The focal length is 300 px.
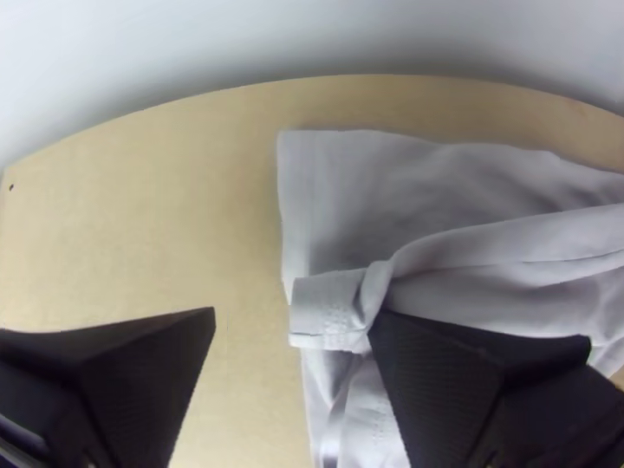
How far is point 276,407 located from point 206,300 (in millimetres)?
64

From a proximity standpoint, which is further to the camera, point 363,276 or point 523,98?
point 523,98

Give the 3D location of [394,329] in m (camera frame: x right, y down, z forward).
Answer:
(0.027, 0.031, 0.091)

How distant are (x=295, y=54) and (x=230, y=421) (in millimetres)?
334

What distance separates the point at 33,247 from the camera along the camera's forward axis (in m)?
0.142

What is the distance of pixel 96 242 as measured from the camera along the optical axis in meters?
0.146

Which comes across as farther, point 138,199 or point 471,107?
point 471,107

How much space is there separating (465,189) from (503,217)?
0.028m

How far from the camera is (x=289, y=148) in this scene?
145 millimetres

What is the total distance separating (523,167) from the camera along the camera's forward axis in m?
0.143

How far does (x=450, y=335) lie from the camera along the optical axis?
0.066 m

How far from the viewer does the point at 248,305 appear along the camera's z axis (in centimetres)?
14.2

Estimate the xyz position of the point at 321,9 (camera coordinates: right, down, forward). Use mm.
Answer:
(14, -221, 233)

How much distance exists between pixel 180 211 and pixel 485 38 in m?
0.390

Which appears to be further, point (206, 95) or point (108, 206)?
point (206, 95)

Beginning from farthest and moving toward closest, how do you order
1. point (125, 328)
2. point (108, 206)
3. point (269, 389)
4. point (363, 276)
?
1. point (108, 206)
2. point (269, 389)
3. point (363, 276)
4. point (125, 328)

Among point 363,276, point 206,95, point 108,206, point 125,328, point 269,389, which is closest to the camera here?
point 125,328

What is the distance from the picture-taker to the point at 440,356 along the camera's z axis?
0.217ft

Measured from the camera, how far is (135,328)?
6.3cm

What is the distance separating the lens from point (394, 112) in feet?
0.589

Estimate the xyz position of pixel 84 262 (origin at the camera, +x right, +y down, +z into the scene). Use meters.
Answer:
(-0.137, 0.017, 0.142)

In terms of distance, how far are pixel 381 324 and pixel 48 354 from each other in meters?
0.097

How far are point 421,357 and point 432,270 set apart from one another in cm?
5.5
